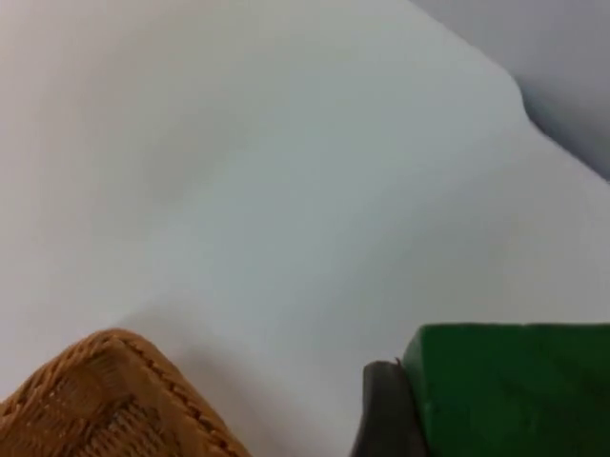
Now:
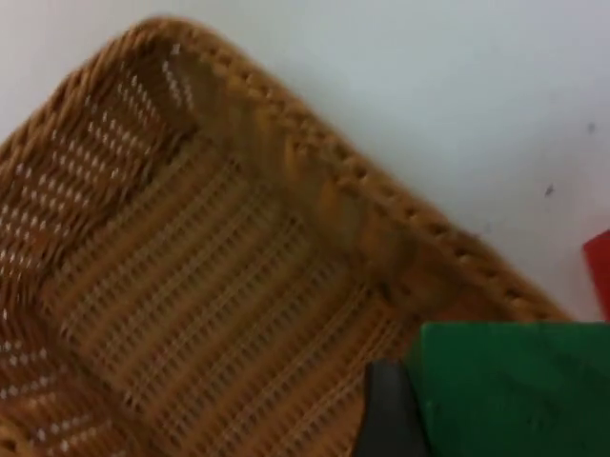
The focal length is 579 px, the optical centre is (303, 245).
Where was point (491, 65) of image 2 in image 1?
[366, 361]
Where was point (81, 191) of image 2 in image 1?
[32, 453]
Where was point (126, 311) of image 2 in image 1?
out of view
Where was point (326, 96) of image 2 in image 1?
[240, 373]
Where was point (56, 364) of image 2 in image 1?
out of view
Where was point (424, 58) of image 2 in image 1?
[317, 350]
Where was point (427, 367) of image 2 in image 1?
on the gripper
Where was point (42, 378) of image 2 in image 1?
out of view
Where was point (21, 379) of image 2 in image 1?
out of view
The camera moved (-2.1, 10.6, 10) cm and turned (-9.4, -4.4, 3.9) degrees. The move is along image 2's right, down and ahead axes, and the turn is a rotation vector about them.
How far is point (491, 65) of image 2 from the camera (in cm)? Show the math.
Match in image 1: (366, 361)
Lens distortion: small
Corrected for the turn = (366, 361) rotated by (9.4, 4.4, -3.9) degrees = (414, 259)
Disparity in y = 259 - 65 = 194 px
Pixels from centre = 259 - 245 = 14 px
Depth = (focal length * move down - pixels from centre * move ahead) / disparity = (579 * 10.6 - 14 * 10) / 194 = (6137.4 - 140) / 194 = 5997.4 / 194 = 30.9 cm
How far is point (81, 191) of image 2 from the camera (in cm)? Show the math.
Match in image 1: (32, 453)
Lens distortion: small
Corrected for the turn = (32, 453) rotated by (9.4, 4.4, -3.9) degrees = (105, 361)
Disparity in y = 361 - 191 = 170 px
Pixels from centre = 361 - 245 = 116 px
Depth = (focal length * move down - pixels from centre * move ahead) / disparity = (579 * 10.6 - 116 * 10) / 170 = (6137.4 - 1160) / 170 = 4977.4 / 170 = 29.3 cm
